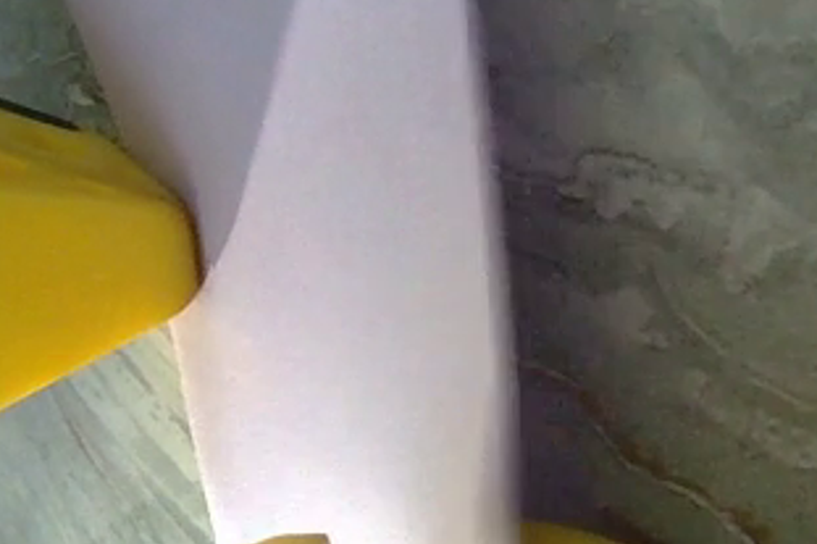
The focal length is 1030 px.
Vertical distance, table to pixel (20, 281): 3 centimetres
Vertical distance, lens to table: 6 centimetres
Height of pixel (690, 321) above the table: 0 centimetres
